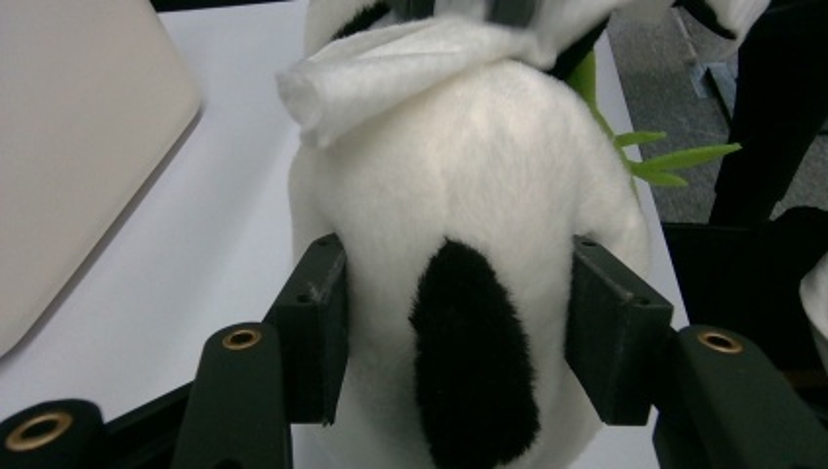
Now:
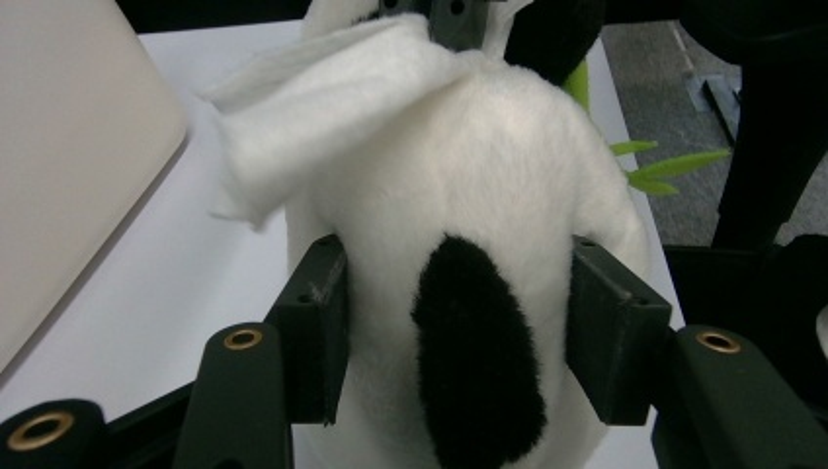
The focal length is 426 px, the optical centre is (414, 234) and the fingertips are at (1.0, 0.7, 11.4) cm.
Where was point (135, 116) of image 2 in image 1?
[153, 89]
